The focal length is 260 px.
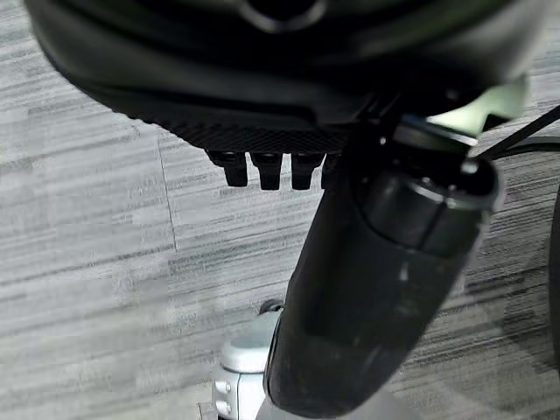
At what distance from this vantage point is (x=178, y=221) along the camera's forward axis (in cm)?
62.9

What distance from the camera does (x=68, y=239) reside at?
0.622 m

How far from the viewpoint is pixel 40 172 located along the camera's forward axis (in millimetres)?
647

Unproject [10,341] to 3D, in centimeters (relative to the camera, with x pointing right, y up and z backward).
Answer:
(-64.0, -26.9, -58.1)

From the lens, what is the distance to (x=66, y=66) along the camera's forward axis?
5.1cm

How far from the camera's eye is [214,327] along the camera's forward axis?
58.6 centimetres

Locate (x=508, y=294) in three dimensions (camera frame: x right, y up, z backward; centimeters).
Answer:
(49.2, -16.6, -61.1)

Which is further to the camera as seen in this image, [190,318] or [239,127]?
[190,318]

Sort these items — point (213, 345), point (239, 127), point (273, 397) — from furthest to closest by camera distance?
point (213, 345) → point (273, 397) → point (239, 127)

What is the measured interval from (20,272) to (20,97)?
45.8 centimetres

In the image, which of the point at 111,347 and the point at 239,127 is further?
the point at 111,347

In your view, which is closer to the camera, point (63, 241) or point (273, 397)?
point (273, 397)

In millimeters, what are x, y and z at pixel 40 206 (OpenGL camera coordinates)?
(-611, 39, -634)

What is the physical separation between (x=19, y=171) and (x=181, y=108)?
88.5cm

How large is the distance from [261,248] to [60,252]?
0.468 meters

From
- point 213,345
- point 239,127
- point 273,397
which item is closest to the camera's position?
point 239,127

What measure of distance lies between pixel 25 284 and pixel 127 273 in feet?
0.780

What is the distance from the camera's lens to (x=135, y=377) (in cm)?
56.9

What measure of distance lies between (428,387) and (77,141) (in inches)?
39.60

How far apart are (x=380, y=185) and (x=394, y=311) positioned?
1.14 inches

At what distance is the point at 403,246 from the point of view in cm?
5.4

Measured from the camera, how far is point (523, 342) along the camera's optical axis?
0.592 m

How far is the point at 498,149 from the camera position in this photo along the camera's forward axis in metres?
0.575
